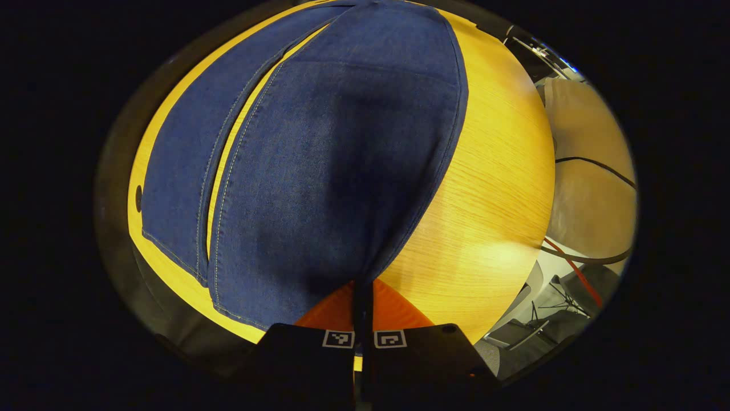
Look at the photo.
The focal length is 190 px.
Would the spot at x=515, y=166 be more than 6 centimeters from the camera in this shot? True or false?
True
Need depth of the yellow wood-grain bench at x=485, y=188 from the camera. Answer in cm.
13.5
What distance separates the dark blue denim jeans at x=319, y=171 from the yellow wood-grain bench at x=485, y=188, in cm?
14.1
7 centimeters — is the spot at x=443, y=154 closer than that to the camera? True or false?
False
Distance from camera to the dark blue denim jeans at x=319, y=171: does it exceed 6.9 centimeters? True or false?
True
